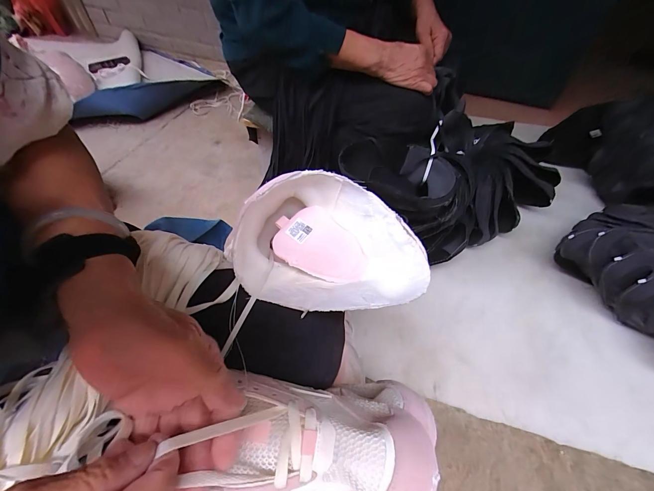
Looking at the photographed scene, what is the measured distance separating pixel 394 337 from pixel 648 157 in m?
0.802

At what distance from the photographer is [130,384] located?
0.206 m

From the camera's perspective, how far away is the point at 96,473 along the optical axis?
158 millimetres

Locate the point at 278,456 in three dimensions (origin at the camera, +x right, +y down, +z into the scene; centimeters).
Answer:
(-3.4, 14.7, 21.3)

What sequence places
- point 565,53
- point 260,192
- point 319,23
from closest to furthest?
point 260,192
point 319,23
point 565,53

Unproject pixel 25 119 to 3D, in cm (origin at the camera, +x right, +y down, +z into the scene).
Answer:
(-20.9, -8.8, 21.2)

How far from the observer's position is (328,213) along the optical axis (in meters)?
0.369

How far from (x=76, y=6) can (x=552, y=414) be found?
2.668 metres

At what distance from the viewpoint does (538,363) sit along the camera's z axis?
63.8 centimetres

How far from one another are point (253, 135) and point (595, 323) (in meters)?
0.963

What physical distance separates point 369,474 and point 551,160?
123.8 cm

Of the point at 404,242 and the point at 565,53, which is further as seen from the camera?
the point at 565,53

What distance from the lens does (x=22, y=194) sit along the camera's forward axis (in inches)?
9.12

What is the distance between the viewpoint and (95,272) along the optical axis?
206 millimetres

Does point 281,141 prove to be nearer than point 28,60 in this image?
No

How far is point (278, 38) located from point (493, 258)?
69.2cm

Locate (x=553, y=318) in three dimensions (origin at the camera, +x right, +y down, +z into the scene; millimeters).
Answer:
(511, 164, 689)

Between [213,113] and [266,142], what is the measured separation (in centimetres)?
55.2

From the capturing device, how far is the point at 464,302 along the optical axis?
27.78 inches

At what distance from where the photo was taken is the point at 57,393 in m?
0.231

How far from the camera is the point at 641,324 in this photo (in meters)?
0.652

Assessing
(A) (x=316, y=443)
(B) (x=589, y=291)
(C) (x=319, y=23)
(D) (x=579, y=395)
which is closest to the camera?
(A) (x=316, y=443)

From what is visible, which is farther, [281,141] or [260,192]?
[281,141]
